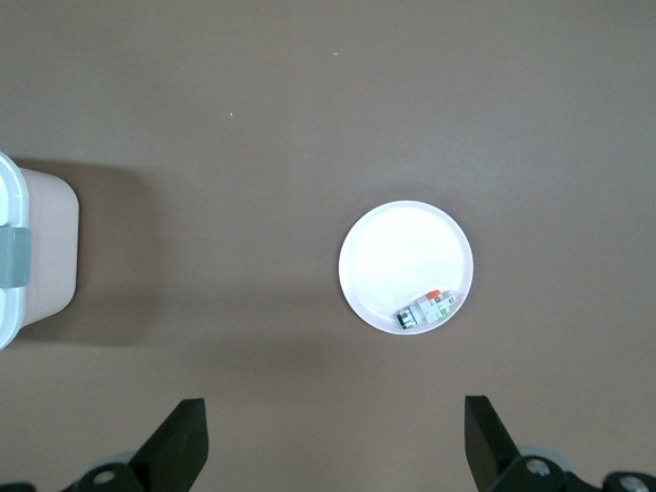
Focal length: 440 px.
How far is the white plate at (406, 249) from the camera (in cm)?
60.7
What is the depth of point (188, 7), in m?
0.60
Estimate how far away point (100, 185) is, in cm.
61.7
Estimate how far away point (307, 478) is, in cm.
63.6
